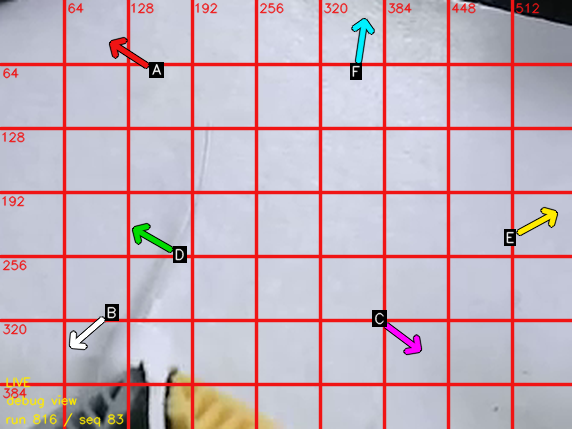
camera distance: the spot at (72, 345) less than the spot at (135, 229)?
Yes.

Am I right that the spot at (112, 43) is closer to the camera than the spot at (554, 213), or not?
No.

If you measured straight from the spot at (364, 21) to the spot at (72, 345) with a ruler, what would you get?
About 25.4 cm.

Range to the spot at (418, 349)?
About 27.9 cm.

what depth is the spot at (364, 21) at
About 42.9 cm.

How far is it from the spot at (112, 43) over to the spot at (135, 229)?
About 13.4 cm.

